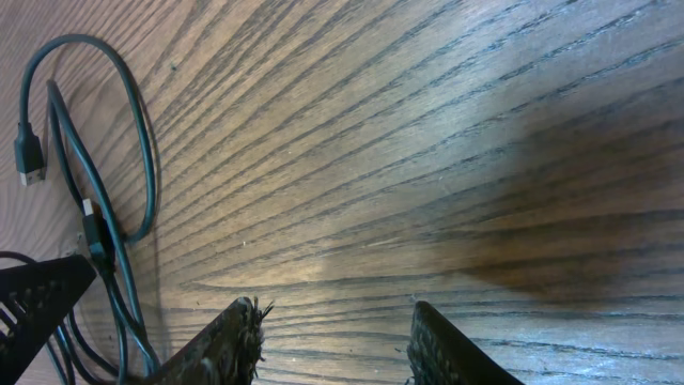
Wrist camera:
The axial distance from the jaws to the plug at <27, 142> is 14 centimeters.
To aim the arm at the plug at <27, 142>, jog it 20 centimeters left and 1 centimeter up.
